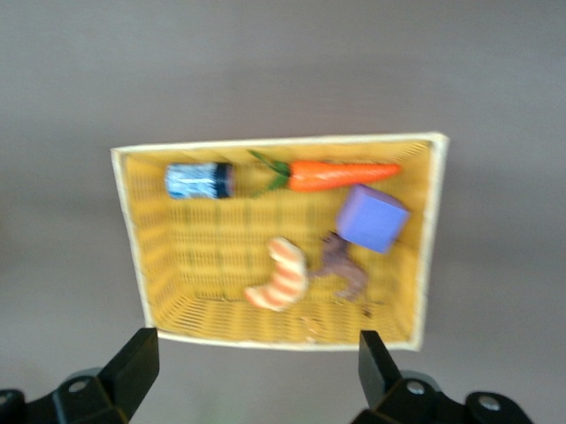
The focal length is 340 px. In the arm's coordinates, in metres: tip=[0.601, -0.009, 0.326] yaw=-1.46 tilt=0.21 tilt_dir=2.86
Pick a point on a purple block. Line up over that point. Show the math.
Purple block: at (372, 216)
Going straight down, the gripper lands at: (292, 192)
Error right in the image ≈ 0.099 m
Error up in the image ≈ -0.024 m
Image right, in the arm's axes = (cos(yaw), sin(yaw)) = (cos(-1.46), sin(-1.46)) = (0.111, -0.994)
Image up, in the arm's axes = (-sin(yaw), cos(yaw)) = (0.994, 0.111)
Move = error right × image right + error up × image up = 0.099 × (0.111, -0.994) + (-0.024) × (0.994, 0.111) = (-0.013, -0.101) m
Target = tip + move = (0.601, -0.009) + (-0.013, -0.101) = (0.588, -0.110) m
Length of the move = √((-0.013)² + (-0.101)²) = 0.102 m
Already lined up (within 0.02 m)? 0.102 ≥ 0.02, so no
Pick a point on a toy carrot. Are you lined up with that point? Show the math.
Toy carrot: at (299, 176)
Going straight down, the gripper lands at: (292, 192)
Error right in the image ≈ 0.010 m
Error up in the image ≈ 0.022 m
Image right, in the arm's axes = (cos(yaw), sin(yaw)) = (cos(-1.46), sin(-1.46)) = (0.111, -0.994)
Image up, in the arm's axes = (-sin(yaw), cos(yaw)) = (0.994, 0.111)
Move = error right × image right + error up × image up = 0.010 × (0.111, -0.994) + 0.022 × (0.994, 0.111) = (0.023, -0.007) m
Target = tip + move = (0.601, -0.009) + (0.023, -0.007) = (0.624, -0.016) m
Length of the move = √(0.023² + (-0.007)²) = 0.024 m
Lined up (within 0.02 m)? 0.024 ≥ 0.02, so no
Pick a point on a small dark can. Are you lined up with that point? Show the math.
Small dark can: at (187, 180)
Going straight down, the gripper lands at: (292, 192)
Error right in the image ≈ -0.130 m
Error up in the image ≈ 0.018 m
Image right, in the arm's axes = (cos(yaw), sin(yaw)) = (cos(-1.46), sin(-1.46)) = (0.111, -0.994)
Image up, in the arm's axes = (-sin(yaw), cos(yaw)) = (0.994, 0.111)
Move = error right × image right + error up × image up = -0.130 × (0.111, -0.994) + 0.018 × (0.994, 0.111) = (0.003, 0.131) m
Target = tip + move = (0.601, -0.009) + (0.003, 0.131) = (0.604, 0.122) m
Length of the move = √(0.003² + 0.131²) = 0.131 m
Lined up (within 0.02 m)? 0.131 ≥ 0.02, so no
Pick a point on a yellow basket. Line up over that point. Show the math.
Yellow basket: at (199, 249)
Going straight down, the gripper lands at: (292, 192)
Error right in the image ≈ -0.142 m
Error up in the image ≈ -0.097 m
Image right, in the arm's axes = (cos(yaw), sin(yaw)) = (cos(-1.46), sin(-1.46)) = (0.111, -0.994)
Image up, in the arm's axes = (-sin(yaw), cos(yaw)) = (0.994, 0.111)
Move = error right × image right + error up × image up = -0.142 × (0.111, -0.994) + (-0.097) × (0.994, 0.111) = (-0.112, 0.130) m
Target = tip + move = (0.601, -0.009) + (-0.112, 0.130) = (0.489, 0.121) m
Length of the move = √((-0.112)² + 0.130²) = 0.172 m
Already lined up (within 0.02 m)? 0.172 ≥ 0.02, so no
